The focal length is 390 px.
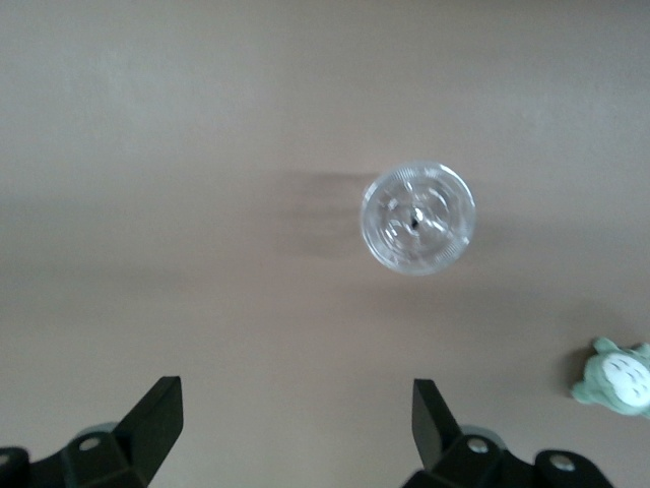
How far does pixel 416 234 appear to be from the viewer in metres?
0.351

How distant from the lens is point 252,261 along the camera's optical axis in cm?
49.5

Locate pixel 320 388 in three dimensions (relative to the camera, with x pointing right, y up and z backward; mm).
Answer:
(-10, -199, -546)

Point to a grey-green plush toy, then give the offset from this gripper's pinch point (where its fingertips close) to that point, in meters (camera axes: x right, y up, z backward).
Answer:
[618, 377], offset (0.372, -0.104, -0.320)

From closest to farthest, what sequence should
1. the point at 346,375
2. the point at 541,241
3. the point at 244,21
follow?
the point at 244,21 < the point at 541,241 < the point at 346,375

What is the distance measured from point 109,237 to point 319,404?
35.6 centimetres

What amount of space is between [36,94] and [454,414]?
67.0cm

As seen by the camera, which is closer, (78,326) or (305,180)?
(305,180)

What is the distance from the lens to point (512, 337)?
53.0 cm

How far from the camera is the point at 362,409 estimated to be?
21.91 inches

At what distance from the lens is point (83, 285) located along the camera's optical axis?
500 mm

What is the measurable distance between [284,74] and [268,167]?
105 millimetres

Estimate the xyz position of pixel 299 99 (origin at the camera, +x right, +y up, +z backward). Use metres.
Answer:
(-0.033, 0.167, -0.448)

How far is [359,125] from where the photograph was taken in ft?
1.499

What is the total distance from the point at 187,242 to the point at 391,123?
0.286m

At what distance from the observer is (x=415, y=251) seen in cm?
35.4

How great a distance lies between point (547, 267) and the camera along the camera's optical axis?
506mm

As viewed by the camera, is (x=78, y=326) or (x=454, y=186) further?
(x=78, y=326)
